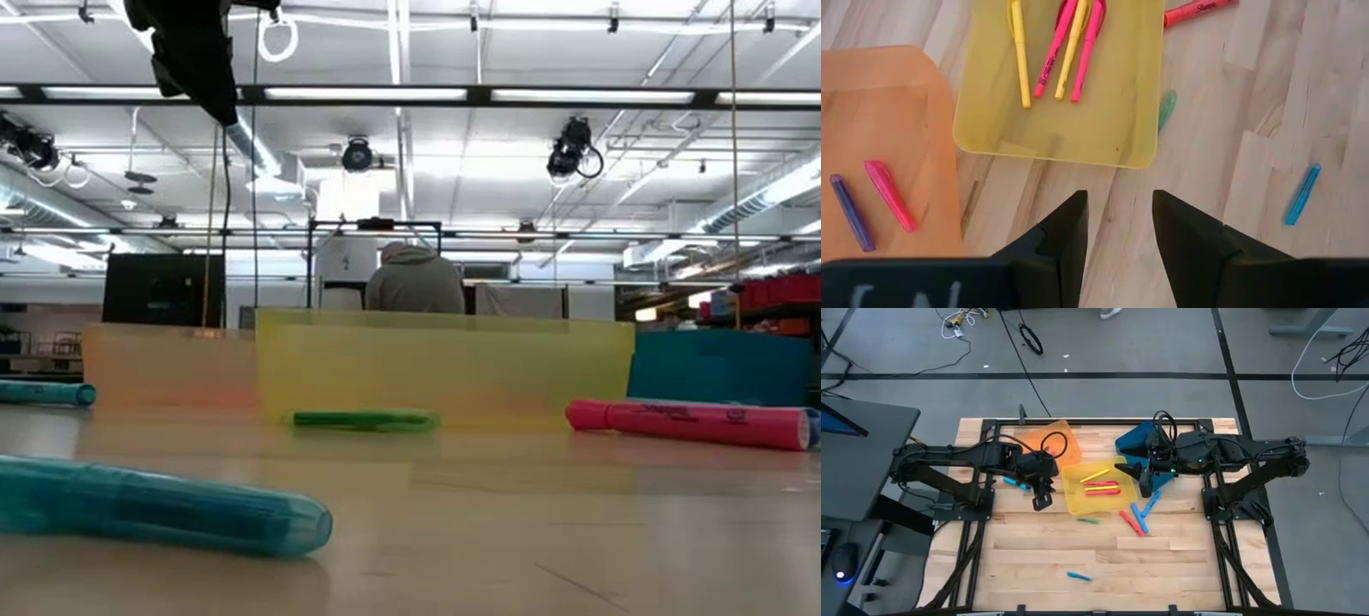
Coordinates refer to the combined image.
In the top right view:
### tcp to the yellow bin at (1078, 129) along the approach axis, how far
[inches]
~9 inches

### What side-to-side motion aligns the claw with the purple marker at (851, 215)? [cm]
left: 26 centimetres

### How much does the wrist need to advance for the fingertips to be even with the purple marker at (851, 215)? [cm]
~15 centimetres

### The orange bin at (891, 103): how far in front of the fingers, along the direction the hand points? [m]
~0.21 metres

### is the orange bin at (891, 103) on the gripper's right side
no

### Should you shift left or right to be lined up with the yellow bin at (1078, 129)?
left

